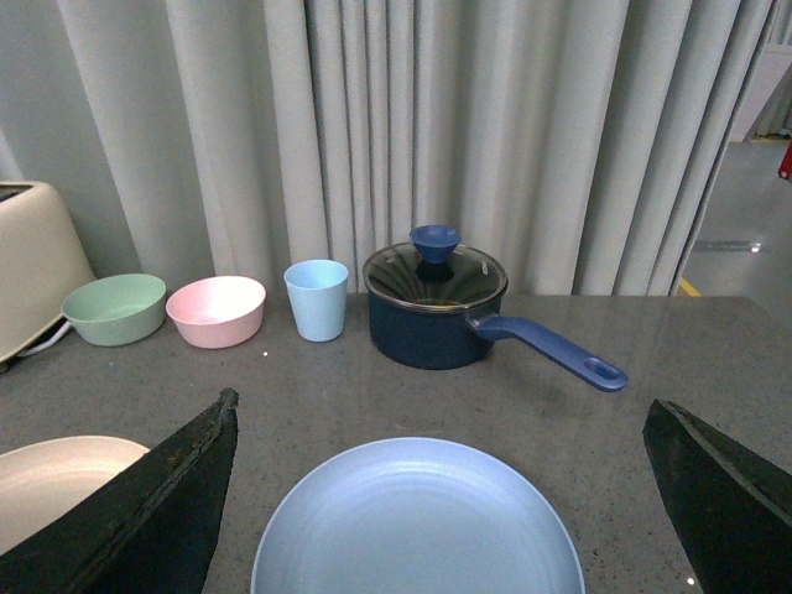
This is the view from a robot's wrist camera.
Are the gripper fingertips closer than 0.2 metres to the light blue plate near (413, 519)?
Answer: Nope.
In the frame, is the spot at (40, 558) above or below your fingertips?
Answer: Below.
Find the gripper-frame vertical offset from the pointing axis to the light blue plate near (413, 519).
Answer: Down by 0.267 metres.
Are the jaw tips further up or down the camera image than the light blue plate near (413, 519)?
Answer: Up.
